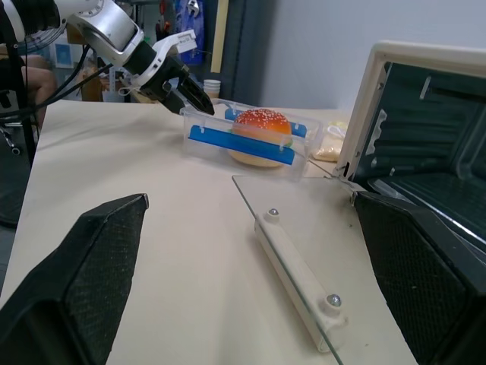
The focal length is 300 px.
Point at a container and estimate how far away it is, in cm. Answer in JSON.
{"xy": [209, 140], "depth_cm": 40.5}
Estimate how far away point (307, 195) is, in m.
0.397
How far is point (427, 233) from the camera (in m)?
0.067
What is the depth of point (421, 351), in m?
0.066
